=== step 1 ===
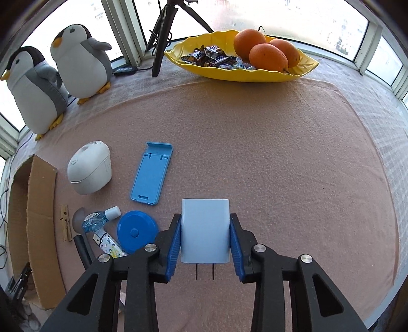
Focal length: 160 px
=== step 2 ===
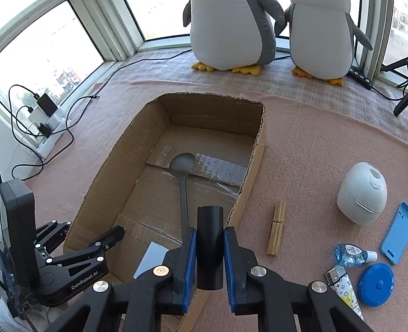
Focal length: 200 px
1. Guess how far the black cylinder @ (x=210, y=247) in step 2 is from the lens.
11.0 cm.
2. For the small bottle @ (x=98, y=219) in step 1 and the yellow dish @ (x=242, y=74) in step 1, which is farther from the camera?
The yellow dish.
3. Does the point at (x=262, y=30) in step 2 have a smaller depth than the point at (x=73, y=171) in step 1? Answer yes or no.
No.
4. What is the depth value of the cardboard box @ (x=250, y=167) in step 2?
17.5 cm.
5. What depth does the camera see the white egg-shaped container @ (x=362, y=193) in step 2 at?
13.8 cm.
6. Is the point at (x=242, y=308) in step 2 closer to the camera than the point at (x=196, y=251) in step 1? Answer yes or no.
Yes.
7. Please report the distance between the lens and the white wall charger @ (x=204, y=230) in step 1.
10.7 cm.
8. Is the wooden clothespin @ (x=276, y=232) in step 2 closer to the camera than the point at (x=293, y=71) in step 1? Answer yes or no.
Yes.
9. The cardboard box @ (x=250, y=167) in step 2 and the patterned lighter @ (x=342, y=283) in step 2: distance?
15.4 cm.
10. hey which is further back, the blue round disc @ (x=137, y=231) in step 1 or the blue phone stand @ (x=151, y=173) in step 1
The blue phone stand.
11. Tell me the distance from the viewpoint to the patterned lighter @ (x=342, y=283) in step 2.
13.6 cm.
